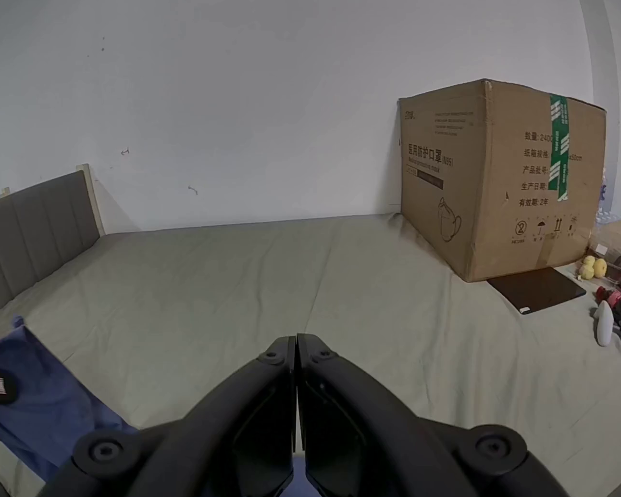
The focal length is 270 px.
Say whether point column 313, row 273 is located less than 40 centimeters from the camera that shot this. True or false? -> False
Say whether point column 112, row 159 is located less than 64 centimeters from the camera that shot this. True or false? -> False
Say whether point column 181, row 118 is located less than 200 centimeters from the camera that shot this. True or false? -> True
Say whether point column 298, row 100 is located less than 44 centimeters from the camera that shot this. True or false? -> False
Say whether point column 378, row 251 is located less than 40 centimeters from the camera that shot this. True or false? -> False
Say whether point column 408, row 247 is located less than 100 centimeters from the camera that shot this. True or false? -> True
Looking at this photo, what's the depth of point column 128, row 263? -> 85.4 centimeters
